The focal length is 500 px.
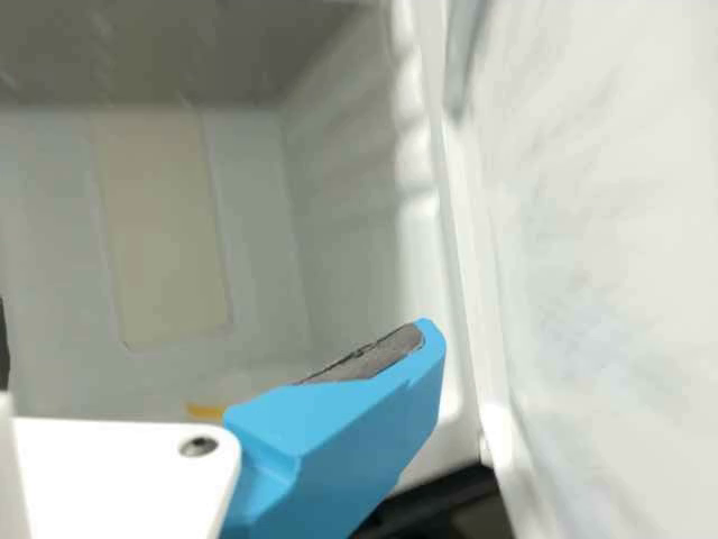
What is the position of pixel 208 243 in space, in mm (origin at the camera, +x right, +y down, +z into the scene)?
(-155, -26, 521)

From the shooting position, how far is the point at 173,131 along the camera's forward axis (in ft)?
1.648

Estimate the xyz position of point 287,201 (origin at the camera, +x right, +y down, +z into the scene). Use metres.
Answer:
(-0.076, -0.072, 0.542)

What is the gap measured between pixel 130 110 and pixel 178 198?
0.299 ft

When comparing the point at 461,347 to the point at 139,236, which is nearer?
the point at 461,347

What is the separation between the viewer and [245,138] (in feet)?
1.736

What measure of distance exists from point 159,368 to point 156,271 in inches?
3.79

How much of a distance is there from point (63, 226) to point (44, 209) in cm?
2.1

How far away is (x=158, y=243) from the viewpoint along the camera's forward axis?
0.501 m

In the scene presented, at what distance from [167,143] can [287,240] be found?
0.503ft

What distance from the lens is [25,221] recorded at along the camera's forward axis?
0.448 metres

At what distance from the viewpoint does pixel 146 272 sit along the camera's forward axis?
1.629 ft

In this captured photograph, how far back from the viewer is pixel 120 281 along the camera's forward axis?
1.592 feet

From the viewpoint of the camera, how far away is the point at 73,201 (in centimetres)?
46.4

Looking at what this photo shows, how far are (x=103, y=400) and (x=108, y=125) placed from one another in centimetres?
25.8

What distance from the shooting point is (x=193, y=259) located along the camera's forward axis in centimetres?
51.5

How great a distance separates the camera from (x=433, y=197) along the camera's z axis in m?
0.305

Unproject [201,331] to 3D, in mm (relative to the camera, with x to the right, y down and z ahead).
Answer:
(-161, 65, 519)
